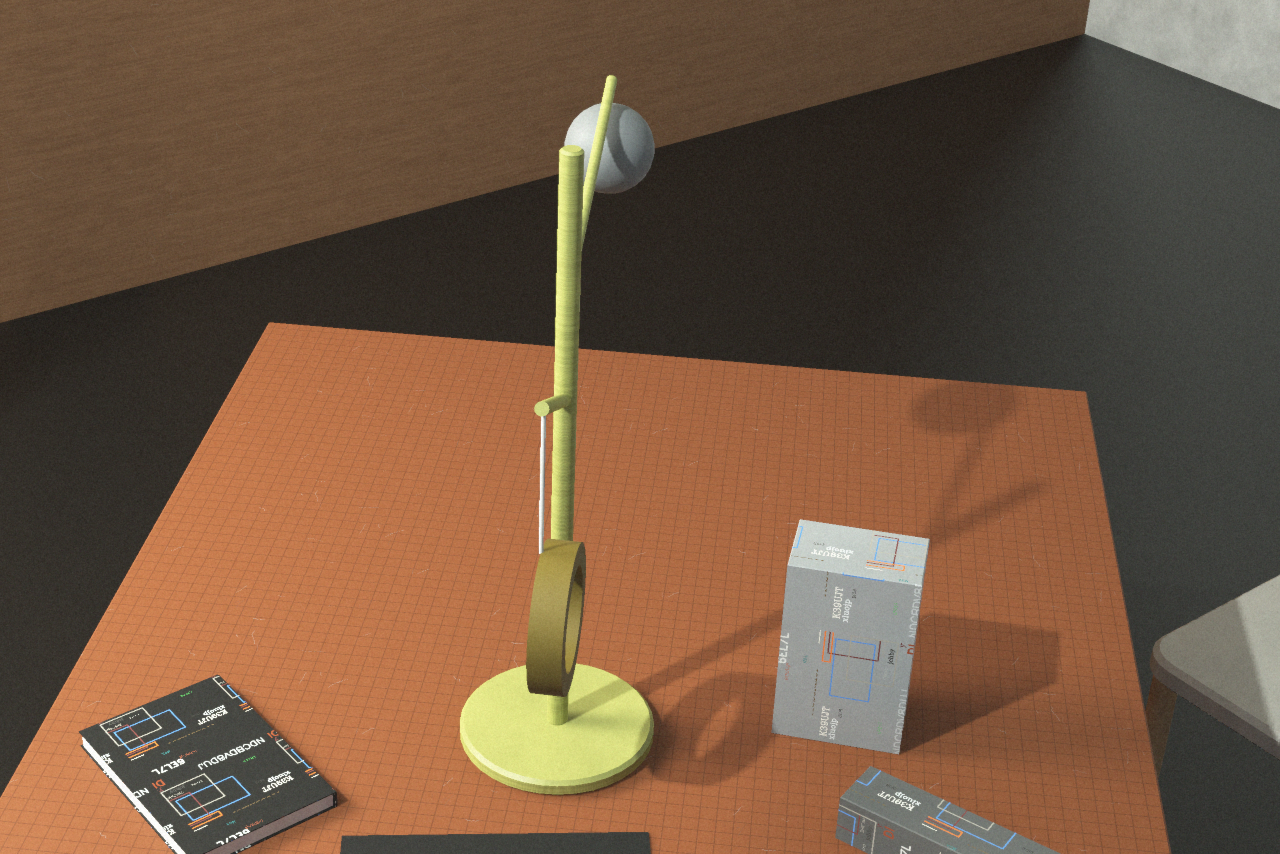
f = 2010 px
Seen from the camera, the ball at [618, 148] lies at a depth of 1.5m.
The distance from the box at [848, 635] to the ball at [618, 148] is 0.4m.
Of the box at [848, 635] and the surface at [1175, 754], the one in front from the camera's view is the box at [848, 635].
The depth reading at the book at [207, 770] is 1.5m.
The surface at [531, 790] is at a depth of 1.5m.
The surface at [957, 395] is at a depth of 2.0m.
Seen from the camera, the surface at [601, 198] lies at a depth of 4.1m.
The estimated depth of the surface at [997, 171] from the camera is 4.3m.
